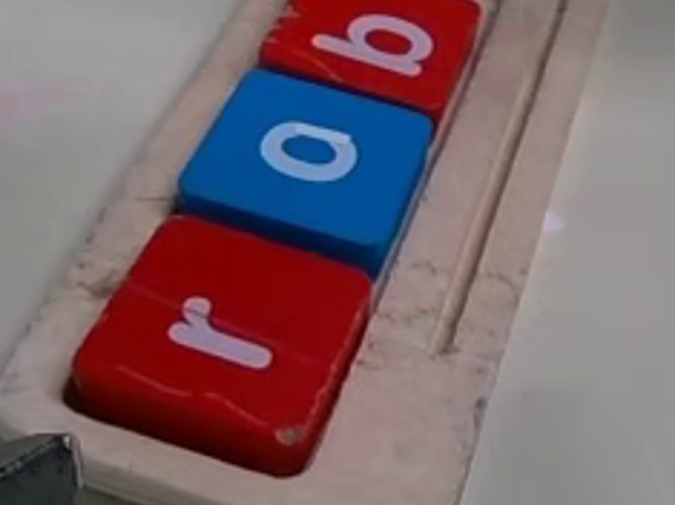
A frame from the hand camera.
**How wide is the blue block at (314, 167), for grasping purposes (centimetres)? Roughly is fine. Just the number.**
3

